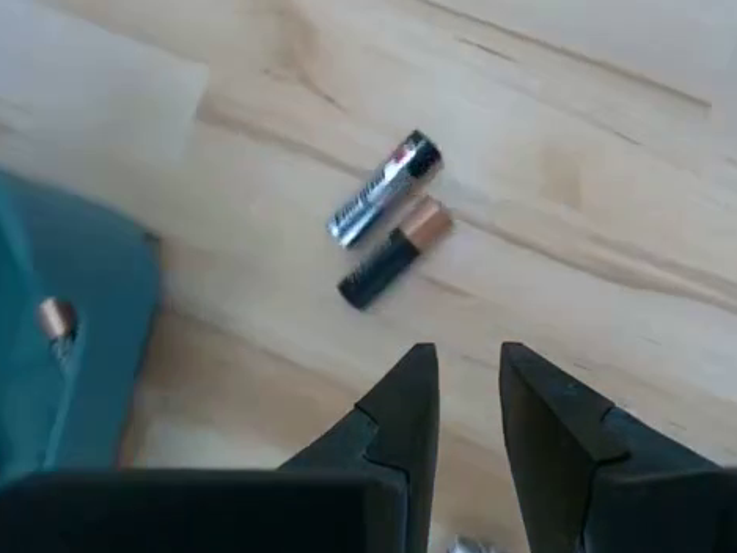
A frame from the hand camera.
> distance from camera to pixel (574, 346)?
18.3 cm
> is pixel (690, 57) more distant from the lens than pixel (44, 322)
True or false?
False
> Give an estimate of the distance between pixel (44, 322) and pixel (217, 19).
14.1 cm
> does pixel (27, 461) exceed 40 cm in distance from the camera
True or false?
False
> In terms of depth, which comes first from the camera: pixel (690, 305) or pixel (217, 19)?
Pixel (690, 305)
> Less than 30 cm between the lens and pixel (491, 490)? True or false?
True
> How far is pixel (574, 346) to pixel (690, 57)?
11.2 cm
